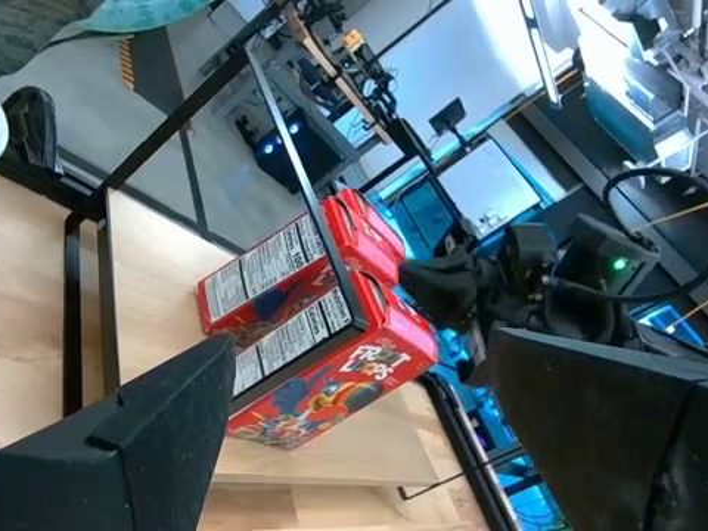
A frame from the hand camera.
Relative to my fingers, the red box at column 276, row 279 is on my left.
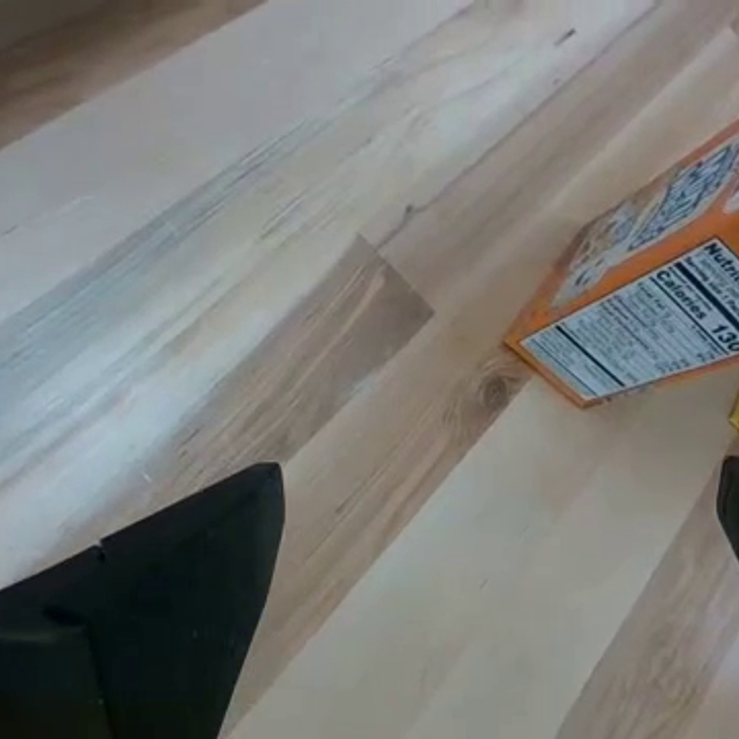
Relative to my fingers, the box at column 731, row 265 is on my right.
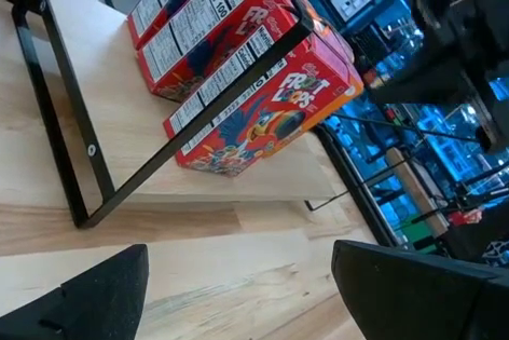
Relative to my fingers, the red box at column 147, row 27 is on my left.
